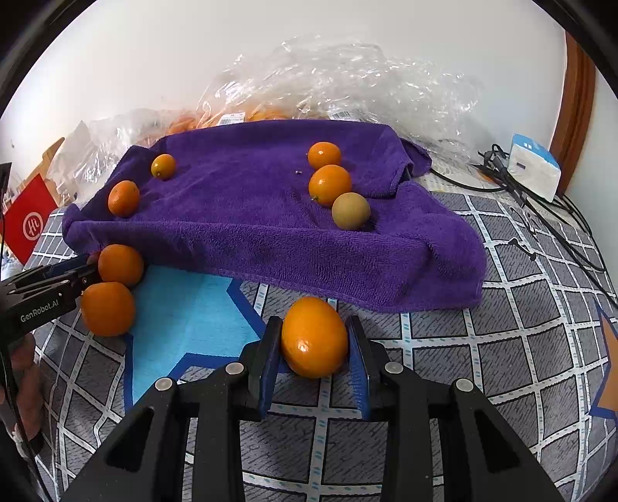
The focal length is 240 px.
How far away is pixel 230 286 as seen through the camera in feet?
0.473

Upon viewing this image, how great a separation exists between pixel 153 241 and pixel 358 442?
0.168 meters

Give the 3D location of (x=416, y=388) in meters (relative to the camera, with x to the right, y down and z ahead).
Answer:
(0.033, 0.040, 0.064)

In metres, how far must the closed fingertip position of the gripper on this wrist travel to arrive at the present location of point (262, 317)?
0.031

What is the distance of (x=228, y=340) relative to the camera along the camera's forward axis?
12.2 centimetres

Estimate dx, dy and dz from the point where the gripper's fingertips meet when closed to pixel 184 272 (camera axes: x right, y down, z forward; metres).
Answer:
(-0.093, -0.030, 0.023)

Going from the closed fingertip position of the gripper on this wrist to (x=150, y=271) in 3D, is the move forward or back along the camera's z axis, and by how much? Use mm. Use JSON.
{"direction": "forward", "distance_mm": 25}

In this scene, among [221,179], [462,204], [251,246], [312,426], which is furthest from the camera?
[221,179]

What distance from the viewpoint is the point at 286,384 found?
105 millimetres

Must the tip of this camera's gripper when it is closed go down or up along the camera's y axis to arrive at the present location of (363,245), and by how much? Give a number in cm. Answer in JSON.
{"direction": "up", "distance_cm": 4.5}

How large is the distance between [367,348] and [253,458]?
0.074m

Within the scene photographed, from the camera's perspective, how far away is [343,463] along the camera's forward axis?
3.02 inches

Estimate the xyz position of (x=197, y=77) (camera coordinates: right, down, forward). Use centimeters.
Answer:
(-23.3, -37.3, 32.5)

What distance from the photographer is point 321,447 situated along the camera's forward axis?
0.272ft

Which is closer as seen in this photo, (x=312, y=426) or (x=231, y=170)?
(x=312, y=426)

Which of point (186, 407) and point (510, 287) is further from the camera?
point (510, 287)

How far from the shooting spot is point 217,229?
125mm

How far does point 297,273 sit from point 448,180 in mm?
208

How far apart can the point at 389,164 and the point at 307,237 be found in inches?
4.73

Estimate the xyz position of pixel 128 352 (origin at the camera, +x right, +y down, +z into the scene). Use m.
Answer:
(-0.120, 0.058, 0.111)

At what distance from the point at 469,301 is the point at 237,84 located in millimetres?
432

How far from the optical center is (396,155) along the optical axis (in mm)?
184

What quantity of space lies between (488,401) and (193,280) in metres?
0.172

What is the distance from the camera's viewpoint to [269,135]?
0.857 feet

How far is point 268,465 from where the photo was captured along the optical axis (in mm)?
77

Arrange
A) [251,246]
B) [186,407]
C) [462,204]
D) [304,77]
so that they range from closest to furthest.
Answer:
[186,407], [251,246], [462,204], [304,77]

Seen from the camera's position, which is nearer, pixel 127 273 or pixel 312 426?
pixel 312 426
